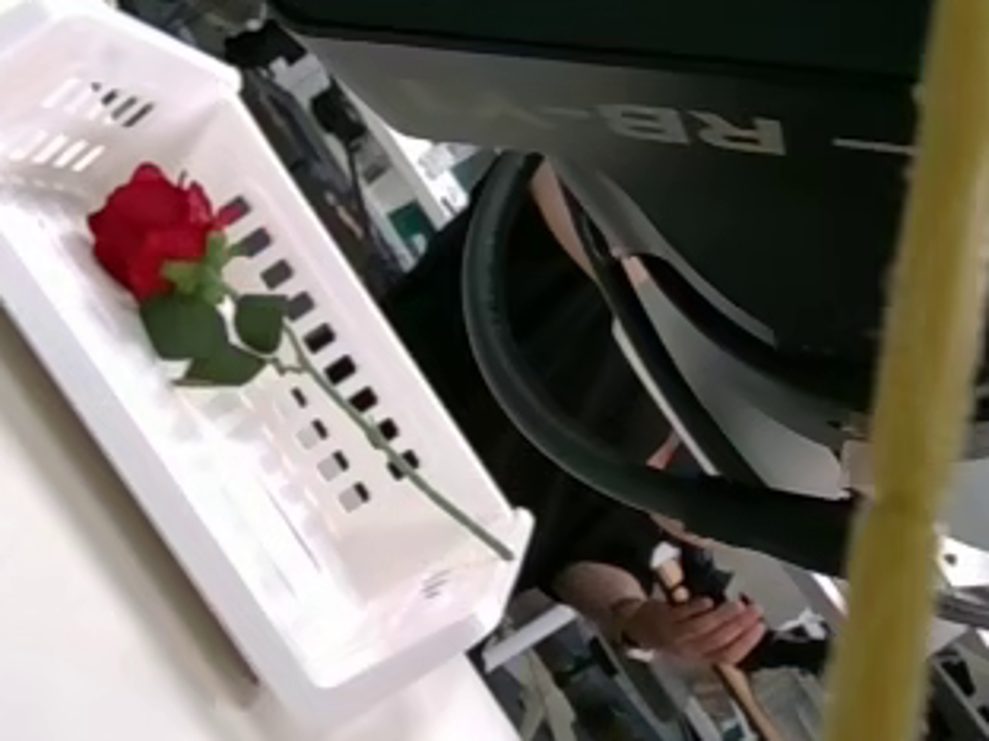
To fit around the red flower, the fingers should spread 7.3 centimeters.
Between the long stem at pixel (x=378, y=441) and the red flower, the nearer to the camera turns out to be the red flower.
From the long stem at pixel (x=378, y=441) to the red flower at pixel (x=134, y=235) it is 20.2 centimeters.
